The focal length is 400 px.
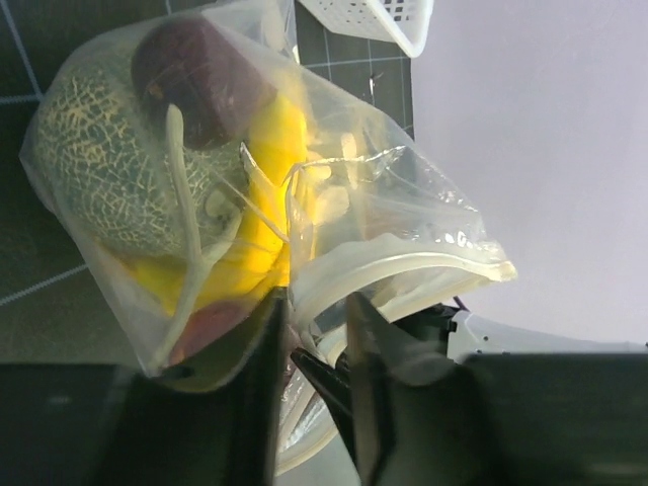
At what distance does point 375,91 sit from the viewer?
564mm

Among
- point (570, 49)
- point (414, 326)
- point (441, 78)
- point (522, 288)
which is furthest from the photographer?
point (522, 288)

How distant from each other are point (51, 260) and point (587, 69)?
69.1 cm

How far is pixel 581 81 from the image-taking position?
57.6 cm

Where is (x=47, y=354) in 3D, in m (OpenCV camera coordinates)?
(-0.180, 0.071, 0.254)

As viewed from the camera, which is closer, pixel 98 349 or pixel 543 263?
pixel 98 349

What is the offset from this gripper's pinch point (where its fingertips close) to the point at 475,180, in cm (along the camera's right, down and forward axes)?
(27.6, -13.5, 57.0)

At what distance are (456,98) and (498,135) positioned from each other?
0.095 m

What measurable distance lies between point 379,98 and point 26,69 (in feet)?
1.459

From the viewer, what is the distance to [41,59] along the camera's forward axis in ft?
0.765

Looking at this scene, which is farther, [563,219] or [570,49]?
[563,219]

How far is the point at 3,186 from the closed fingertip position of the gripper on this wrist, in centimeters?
20.3

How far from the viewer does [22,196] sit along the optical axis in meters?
0.234

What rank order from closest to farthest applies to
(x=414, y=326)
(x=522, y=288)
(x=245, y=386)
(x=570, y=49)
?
(x=245, y=386), (x=414, y=326), (x=570, y=49), (x=522, y=288)

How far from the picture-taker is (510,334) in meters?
0.463

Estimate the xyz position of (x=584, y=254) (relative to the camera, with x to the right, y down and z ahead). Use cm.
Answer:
(43.9, 1.6, 66.5)

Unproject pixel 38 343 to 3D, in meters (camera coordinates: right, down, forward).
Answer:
(-0.182, 0.063, 0.250)

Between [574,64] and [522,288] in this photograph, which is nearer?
[574,64]

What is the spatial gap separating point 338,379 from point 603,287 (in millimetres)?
683

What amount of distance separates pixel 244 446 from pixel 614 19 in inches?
27.74

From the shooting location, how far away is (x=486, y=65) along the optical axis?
63.3 centimetres

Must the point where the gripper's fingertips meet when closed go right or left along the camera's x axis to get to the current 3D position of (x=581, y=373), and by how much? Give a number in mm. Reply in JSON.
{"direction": "right", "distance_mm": 25}

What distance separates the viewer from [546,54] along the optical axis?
0.587m

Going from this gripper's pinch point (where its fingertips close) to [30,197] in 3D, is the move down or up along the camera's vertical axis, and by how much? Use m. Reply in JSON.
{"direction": "up", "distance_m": 0.047}

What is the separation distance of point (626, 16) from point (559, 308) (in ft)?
1.535

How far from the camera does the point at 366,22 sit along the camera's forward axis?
15.18 inches

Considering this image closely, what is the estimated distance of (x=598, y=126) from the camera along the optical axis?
586 millimetres
